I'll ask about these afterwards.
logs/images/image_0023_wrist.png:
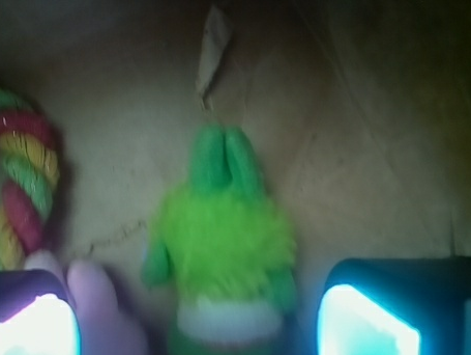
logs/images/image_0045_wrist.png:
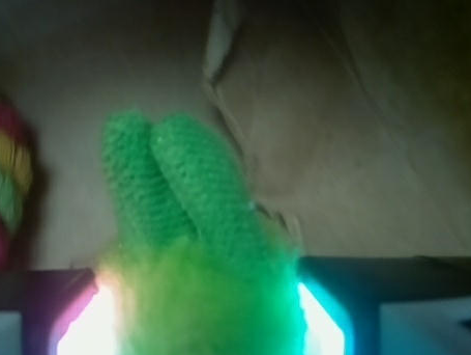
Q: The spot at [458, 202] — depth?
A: 12.6 cm
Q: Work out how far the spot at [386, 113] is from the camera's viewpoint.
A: 12.8 cm
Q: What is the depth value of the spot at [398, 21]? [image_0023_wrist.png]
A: 12.2 cm
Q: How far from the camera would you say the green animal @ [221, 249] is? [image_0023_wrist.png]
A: 9.7 cm
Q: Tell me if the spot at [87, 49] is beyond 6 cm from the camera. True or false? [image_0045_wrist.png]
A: true
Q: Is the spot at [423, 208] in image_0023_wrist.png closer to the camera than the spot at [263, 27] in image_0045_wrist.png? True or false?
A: false
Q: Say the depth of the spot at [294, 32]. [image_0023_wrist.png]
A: 13.4 cm
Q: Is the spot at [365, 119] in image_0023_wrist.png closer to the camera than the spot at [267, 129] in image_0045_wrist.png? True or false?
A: false
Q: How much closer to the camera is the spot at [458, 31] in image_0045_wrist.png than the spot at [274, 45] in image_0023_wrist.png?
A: 2.4 cm
